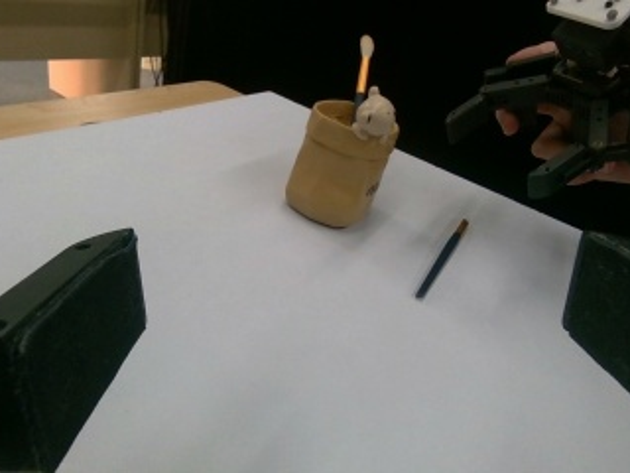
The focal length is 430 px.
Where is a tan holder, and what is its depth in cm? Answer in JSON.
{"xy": [341, 160], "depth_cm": 30.7}
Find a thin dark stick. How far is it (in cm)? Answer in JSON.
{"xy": [451, 241], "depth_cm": 35.6}
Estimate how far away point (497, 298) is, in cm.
31.3
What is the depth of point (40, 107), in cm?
41.9
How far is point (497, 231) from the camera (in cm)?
40.5
